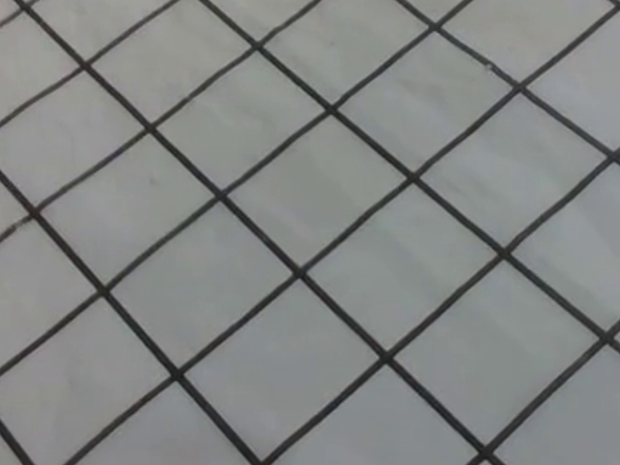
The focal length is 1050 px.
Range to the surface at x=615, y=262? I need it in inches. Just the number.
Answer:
12.4
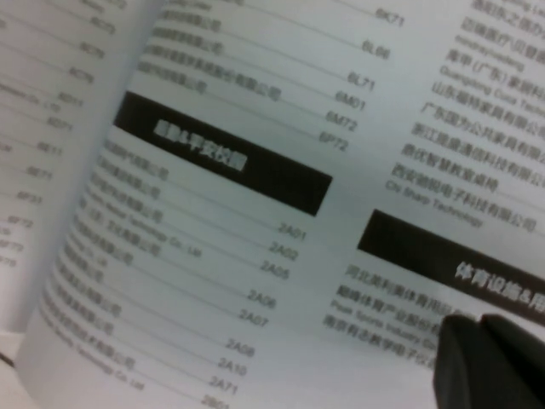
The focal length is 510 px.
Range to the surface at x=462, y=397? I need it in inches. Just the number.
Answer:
3.8
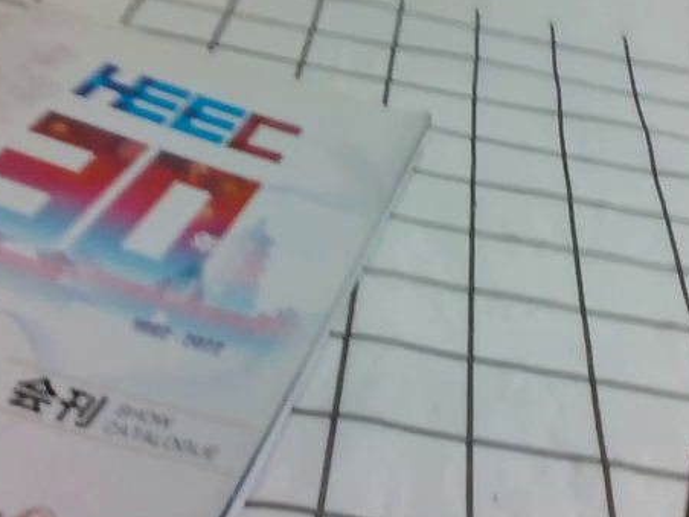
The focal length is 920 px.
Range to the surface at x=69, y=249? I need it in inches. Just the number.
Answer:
13.5
